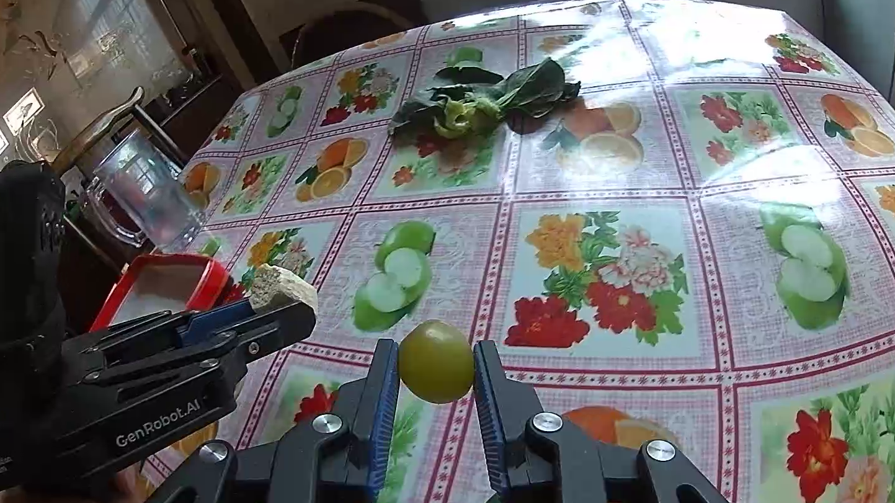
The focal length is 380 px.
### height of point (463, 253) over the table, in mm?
0

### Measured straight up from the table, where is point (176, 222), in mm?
27

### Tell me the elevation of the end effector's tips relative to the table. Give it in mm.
55

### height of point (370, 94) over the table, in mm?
26

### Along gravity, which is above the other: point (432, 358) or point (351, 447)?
point (351, 447)

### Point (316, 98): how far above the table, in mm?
36

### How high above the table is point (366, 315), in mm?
0

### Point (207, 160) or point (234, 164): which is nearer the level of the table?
point (234, 164)

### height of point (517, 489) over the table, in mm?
90

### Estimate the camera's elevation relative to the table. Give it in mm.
168

